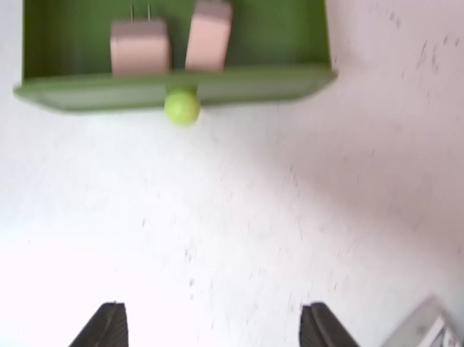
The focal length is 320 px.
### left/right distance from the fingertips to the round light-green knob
2.6 centimetres left or so.

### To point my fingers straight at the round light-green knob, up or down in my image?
Go up.

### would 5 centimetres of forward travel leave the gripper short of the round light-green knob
Yes.

